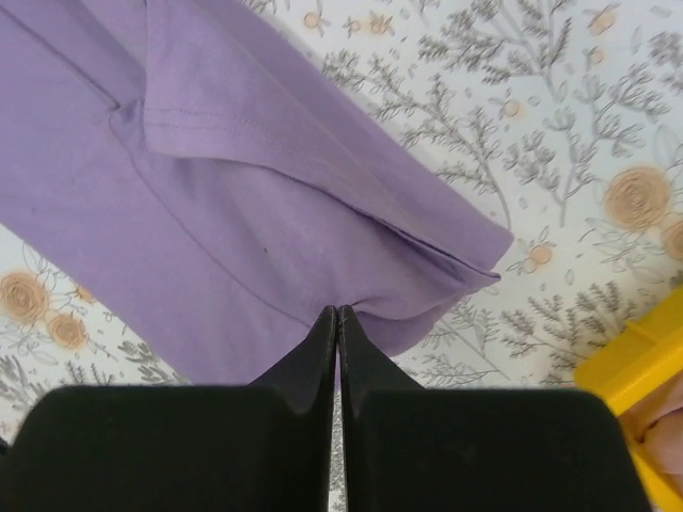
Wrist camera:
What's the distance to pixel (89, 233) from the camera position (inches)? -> about 11.6 in
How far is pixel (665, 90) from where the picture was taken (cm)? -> about 24.5 cm
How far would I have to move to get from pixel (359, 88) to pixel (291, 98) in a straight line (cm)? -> about 5.4 cm
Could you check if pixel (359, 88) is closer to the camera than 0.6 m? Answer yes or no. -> yes
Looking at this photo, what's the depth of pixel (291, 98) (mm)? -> about 229 mm
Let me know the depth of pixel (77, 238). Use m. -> about 0.295 m
